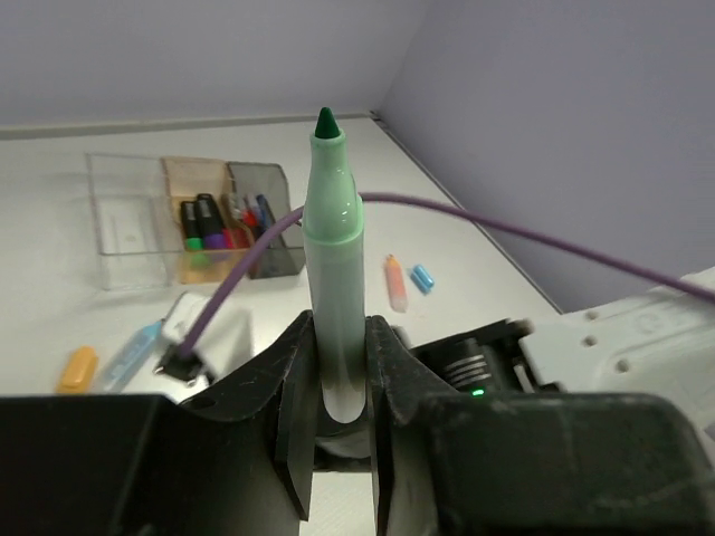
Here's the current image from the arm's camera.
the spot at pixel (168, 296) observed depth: 19.5 in
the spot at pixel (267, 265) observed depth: 21.7 in
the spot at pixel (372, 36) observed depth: 32.9 in
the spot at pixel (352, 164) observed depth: 32.5 in
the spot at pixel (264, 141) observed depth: 29.8 in
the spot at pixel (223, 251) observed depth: 19.5 in
